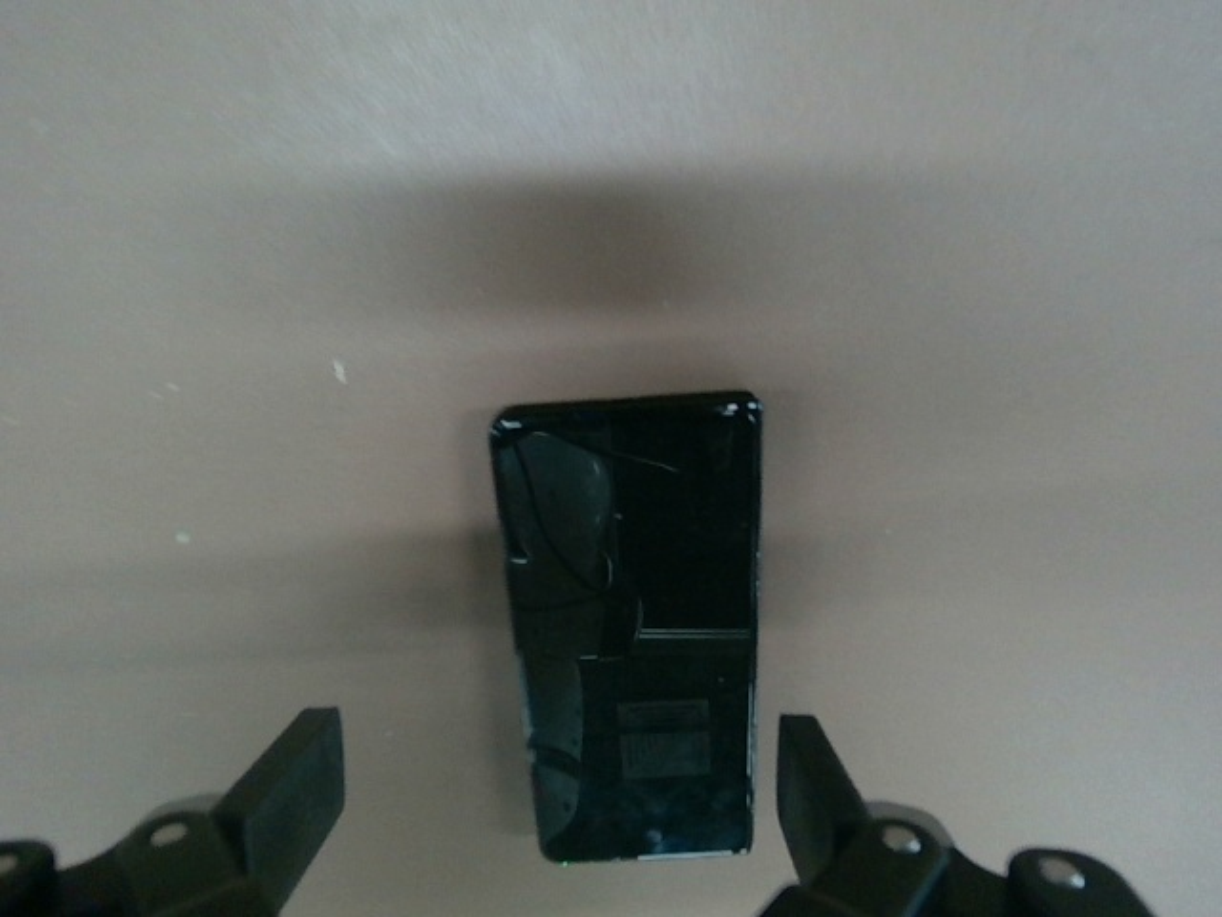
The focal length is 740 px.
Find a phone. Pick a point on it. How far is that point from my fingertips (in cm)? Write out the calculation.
Where the fingertips would meet: pixel (567, 730), depth ~ 16.4 cm
Phone: pixel (631, 495), depth ~ 19.6 cm
Forward = object depth - fingertip depth = 19.6 - 16.4 = 3.2 cm
Right of the fingertips ~ 1.5 cm
Down from the fingertips ~ -5.1 cm
Total distance = sqrt(forward**2 + right**2 + down**2) = sqrt(3.2**2 + 1.5**2 + (-5.1)**2) = 6.2 cm
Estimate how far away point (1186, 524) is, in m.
0.22
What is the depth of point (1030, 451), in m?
0.21
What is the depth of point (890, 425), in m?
0.21
